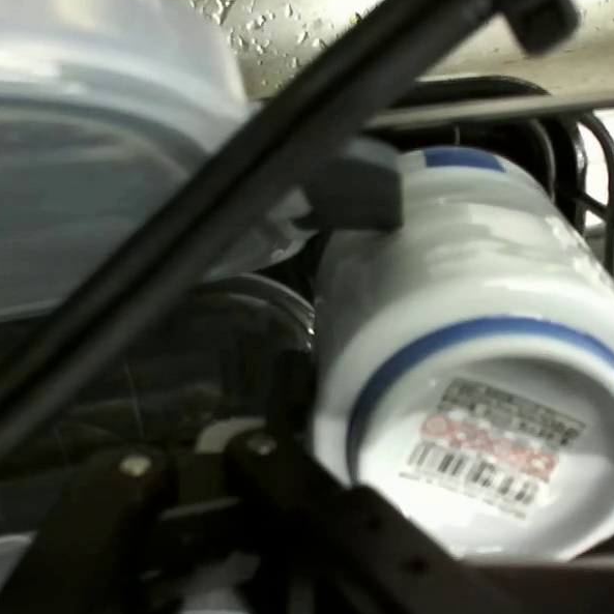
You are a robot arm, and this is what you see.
**Question:** I'm curious how wide the sticker near (493, 441) is. In mm, please. Roughly is fine.
**Answer:** 27

**Question:** I'd like to know the distance between the sticker near (493, 441) and the barcode near (461, 467). In mm, please. Roughly is fine.
**Answer:** 8

